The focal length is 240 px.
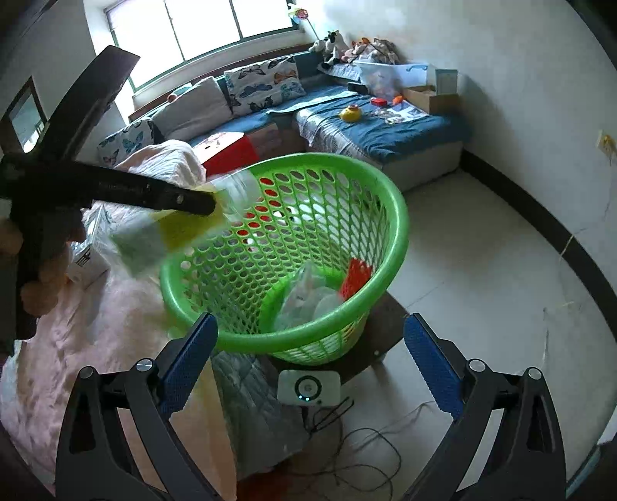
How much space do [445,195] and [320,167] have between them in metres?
1.035

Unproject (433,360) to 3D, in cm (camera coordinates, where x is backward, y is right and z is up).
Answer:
(-7.7, 4.8, -4.4)

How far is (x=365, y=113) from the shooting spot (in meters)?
1.068

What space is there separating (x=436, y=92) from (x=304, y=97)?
1006mm

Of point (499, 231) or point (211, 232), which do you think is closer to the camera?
point (211, 232)

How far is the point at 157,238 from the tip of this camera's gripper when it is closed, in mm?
127

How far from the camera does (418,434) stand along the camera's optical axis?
0.489 meters

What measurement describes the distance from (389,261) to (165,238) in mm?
174

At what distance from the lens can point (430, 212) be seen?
1.025 metres

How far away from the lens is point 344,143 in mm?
957

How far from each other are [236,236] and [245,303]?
0.111 m

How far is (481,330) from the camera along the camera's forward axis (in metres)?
0.639

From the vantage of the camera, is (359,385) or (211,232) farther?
(359,385)

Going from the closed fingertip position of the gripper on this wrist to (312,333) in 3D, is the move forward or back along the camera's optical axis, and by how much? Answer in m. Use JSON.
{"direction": "forward", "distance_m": 0.025}

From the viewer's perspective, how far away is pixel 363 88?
1275 millimetres

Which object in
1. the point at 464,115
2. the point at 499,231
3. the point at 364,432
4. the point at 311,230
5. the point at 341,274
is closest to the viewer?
the point at 311,230

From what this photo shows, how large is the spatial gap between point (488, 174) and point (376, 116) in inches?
28.04

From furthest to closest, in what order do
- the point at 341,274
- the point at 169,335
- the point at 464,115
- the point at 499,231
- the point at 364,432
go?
the point at 464,115
the point at 499,231
the point at 364,432
the point at 341,274
the point at 169,335

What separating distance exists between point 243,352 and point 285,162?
0.262 meters

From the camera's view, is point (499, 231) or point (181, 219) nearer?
point (181, 219)

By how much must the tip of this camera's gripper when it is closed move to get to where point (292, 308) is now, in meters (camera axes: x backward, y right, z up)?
(-0.236, -0.029, -0.058)

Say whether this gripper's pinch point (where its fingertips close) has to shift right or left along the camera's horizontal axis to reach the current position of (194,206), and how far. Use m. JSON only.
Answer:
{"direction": "left", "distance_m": 0.087}

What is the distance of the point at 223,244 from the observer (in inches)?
13.27

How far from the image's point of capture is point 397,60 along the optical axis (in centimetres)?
114.0

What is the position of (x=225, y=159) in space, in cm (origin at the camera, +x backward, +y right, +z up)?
(-82.6, -32.4, 34.1)

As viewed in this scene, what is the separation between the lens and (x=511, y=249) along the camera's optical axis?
79.2 centimetres

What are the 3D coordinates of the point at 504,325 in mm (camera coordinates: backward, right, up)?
(-618, 709, -280)
